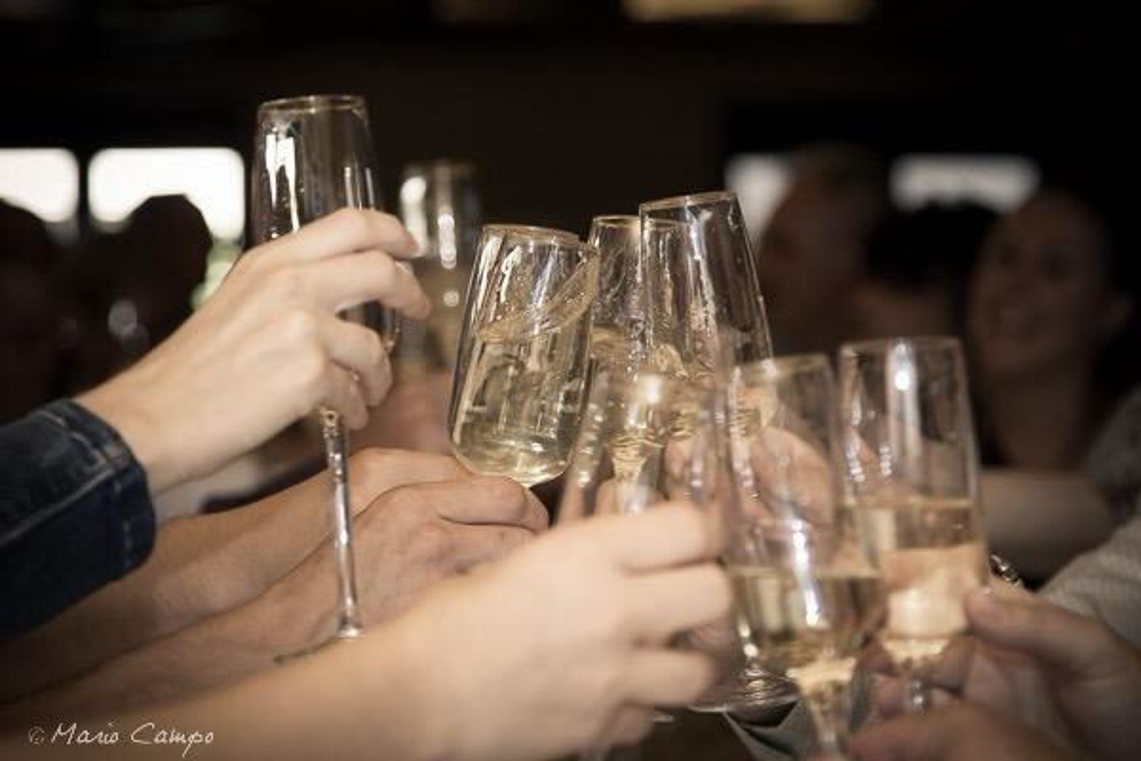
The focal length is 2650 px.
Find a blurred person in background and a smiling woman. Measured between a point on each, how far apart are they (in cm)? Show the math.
Blurred person in background: pixel (820, 246), depth ≈ 292.6 cm
Smiling woman: pixel (1050, 326), depth ≈ 247.1 cm
Offset in the image plane ≈ 19.7 cm
Depth offset = 292.6 - 247.1 = 45.5 cm
Total distance = √(offset in the image plane² + depth offset²) = √(19.7² + 45.5²) = 49.6 cm
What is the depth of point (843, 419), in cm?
121.2
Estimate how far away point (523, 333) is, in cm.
131.6
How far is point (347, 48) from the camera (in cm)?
437.5
